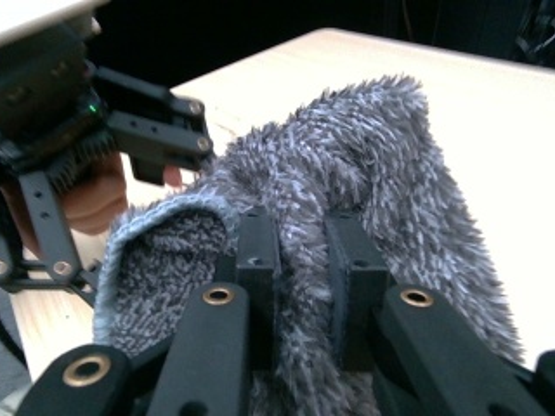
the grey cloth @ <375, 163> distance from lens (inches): 4.0
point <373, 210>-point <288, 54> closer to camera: point <373, 210>
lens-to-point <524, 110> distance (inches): 15.9
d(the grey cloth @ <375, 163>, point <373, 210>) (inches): 0.5
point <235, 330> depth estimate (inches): 2.4
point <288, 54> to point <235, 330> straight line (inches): 24.4
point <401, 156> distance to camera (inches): 4.0
